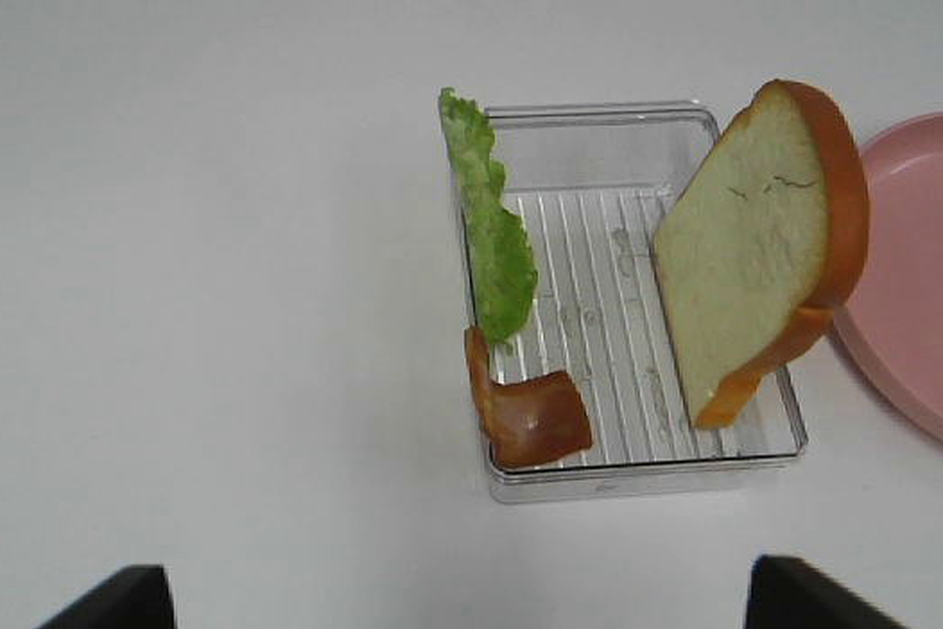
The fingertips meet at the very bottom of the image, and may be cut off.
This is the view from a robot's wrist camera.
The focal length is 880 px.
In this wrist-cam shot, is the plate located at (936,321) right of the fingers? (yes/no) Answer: yes
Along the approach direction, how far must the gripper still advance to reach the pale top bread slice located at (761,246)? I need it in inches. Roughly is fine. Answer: 10
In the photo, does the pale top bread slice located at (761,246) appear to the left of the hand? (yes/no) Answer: no
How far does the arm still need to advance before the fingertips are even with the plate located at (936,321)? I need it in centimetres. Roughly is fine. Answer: 33
